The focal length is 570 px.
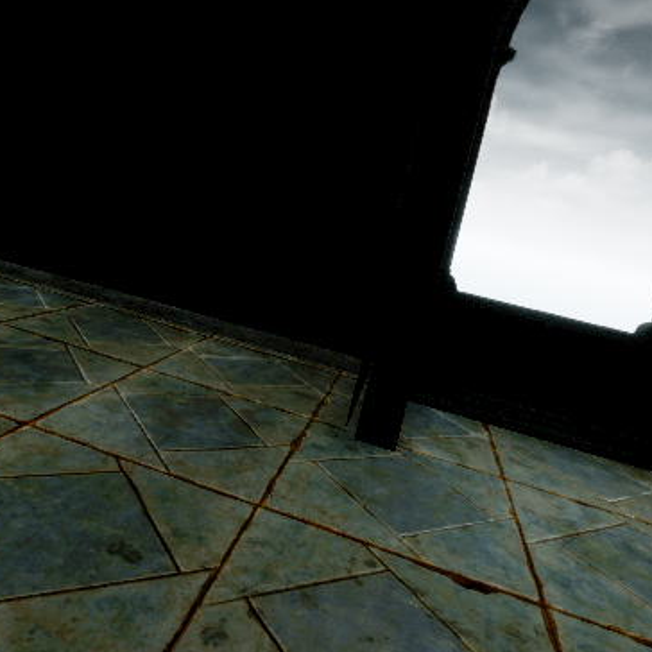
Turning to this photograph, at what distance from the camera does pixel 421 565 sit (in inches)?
100

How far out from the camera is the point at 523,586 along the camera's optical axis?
2592 mm

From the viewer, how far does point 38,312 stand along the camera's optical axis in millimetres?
4596

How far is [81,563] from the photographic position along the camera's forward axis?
2.00m

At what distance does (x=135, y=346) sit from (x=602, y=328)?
140 inches

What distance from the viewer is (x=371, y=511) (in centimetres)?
286

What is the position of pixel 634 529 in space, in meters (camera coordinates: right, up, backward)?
(1.68, -1.09, -3.45)

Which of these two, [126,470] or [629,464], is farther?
[629,464]

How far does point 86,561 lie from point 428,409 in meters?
3.10

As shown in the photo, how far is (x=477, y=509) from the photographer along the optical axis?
3.17 meters

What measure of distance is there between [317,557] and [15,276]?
440 cm

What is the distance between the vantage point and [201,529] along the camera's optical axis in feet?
7.76

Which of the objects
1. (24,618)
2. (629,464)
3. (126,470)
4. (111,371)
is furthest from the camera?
(629,464)

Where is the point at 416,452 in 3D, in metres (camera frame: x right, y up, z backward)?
(0.54, -0.76, -3.73)

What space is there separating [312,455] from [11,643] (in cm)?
183

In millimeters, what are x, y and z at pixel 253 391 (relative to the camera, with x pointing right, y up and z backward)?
(-518, -435, -4057)

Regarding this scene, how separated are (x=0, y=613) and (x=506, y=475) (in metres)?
2.86

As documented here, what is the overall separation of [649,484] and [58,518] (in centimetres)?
380

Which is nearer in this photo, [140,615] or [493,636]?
[140,615]

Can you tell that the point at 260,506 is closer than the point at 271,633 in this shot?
No

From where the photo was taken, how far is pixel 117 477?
2.56 meters

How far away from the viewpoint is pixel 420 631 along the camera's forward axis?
2147 mm

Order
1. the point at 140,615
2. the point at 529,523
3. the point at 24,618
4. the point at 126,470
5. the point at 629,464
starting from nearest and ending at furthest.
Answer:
the point at 24,618 → the point at 140,615 → the point at 126,470 → the point at 529,523 → the point at 629,464
